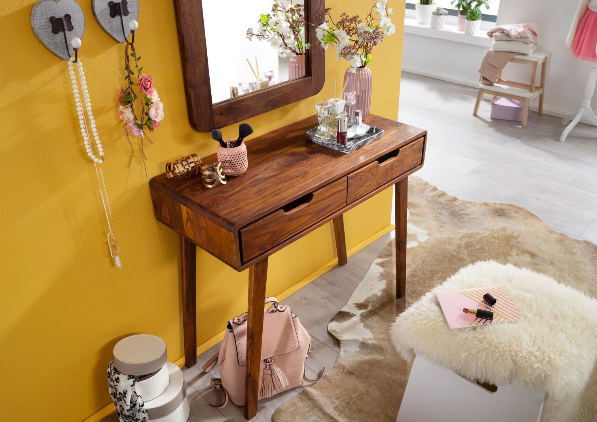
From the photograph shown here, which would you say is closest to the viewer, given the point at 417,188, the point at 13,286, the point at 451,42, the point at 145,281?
the point at 13,286

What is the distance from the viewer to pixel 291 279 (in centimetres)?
234

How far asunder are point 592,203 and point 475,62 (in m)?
2.22

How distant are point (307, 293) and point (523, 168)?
191 centimetres

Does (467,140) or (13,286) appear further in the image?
(467,140)

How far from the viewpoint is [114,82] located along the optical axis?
1.40 m

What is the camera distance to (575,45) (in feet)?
11.8

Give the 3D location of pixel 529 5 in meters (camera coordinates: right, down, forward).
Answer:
(1.84, -1.64, 4.08)

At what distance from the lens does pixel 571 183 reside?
3195 mm

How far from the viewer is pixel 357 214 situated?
8.35ft

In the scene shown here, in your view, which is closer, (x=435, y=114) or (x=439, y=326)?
(x=439, y=326)

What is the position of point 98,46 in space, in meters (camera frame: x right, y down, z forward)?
(-0.52, -0.43, 1.33)

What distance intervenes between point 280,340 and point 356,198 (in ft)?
1.87

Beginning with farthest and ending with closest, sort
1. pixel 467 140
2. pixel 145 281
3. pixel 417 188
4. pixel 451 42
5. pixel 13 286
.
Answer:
pixel 451 42, pixel 467 140, pixel 417 188, pixel 145 281, pixel 13 286

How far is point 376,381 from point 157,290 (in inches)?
34.0

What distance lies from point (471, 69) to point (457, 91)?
0.89 feet

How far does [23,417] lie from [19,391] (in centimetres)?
10

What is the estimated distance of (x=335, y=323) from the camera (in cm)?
215

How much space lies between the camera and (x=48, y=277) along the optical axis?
1475 millimetres

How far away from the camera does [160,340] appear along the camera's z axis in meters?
1.69

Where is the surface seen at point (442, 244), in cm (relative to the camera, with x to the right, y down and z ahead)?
(75, 18, 267)

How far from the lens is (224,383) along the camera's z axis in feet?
5.94
